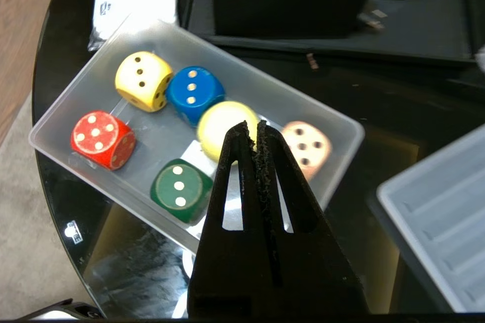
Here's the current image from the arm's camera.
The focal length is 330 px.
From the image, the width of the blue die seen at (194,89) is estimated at 2 inches.
